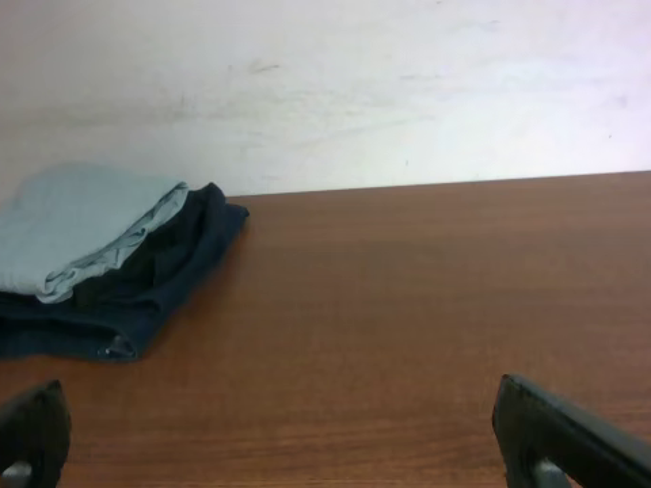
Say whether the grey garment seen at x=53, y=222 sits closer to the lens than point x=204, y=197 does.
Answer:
Yes.
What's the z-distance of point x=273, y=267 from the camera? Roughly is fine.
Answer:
46 cm.
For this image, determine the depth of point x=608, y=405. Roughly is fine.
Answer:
30 cm.
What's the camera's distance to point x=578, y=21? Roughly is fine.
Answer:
54 cm.
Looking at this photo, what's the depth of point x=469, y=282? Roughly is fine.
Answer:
43 cm.
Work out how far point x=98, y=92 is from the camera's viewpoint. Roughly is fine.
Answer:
54 cm.
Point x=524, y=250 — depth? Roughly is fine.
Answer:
47 cm.
